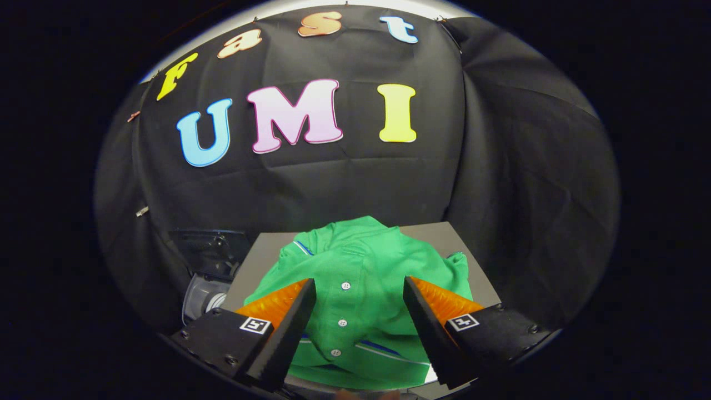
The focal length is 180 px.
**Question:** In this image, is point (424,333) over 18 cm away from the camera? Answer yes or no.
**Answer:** No

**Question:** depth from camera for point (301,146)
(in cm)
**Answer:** Estimated at 58 cm.

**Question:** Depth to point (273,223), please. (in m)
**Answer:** About 0.73 m.

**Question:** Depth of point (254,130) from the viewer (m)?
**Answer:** The depth is 0.52 m.

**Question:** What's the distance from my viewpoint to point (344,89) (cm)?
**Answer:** About 47 cm.

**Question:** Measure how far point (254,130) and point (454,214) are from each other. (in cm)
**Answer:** Around 91 cm, point to point.

